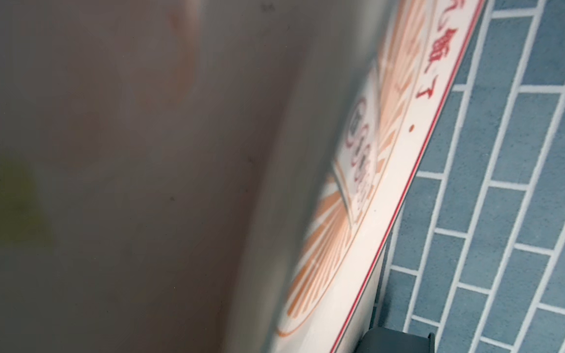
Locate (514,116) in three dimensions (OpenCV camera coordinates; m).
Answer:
(0.241, -0.053, 0.399)

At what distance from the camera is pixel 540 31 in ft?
1.26

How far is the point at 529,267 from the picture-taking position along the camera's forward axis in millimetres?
406

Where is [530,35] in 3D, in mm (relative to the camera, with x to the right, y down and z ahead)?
(238, -121, 388)

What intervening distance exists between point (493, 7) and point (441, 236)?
0.23 meters

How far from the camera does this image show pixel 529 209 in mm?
401

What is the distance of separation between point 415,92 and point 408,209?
0.35m

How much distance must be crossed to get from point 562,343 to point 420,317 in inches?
5.83

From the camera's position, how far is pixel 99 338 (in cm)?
4.4

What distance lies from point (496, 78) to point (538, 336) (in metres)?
0.28

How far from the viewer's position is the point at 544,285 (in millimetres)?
402

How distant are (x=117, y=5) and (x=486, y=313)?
0.51 m

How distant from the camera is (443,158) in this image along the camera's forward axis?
0.43 metres

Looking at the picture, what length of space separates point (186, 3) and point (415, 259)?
462 millimetres

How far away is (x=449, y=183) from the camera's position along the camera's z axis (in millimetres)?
429

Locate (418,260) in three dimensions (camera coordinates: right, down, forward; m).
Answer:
(0.181, 0.109, 0.454)

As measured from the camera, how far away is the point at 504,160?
406mm

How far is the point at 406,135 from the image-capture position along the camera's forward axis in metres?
0.14
